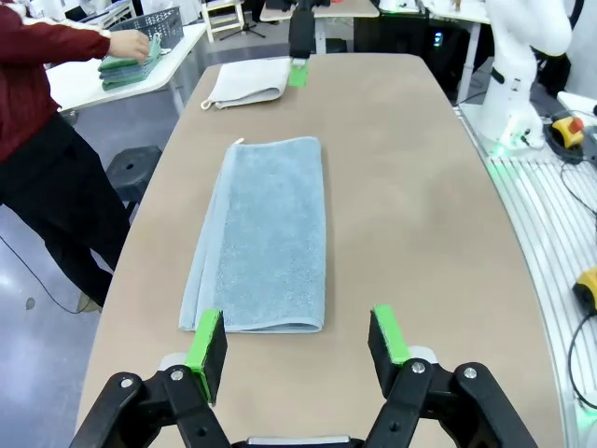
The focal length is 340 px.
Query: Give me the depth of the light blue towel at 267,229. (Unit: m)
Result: 0.476 m
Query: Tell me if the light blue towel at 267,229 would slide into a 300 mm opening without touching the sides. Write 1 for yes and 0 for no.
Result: 1
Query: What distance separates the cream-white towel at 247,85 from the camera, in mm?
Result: 718 mm
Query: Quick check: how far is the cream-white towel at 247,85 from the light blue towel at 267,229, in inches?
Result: 16.3 in
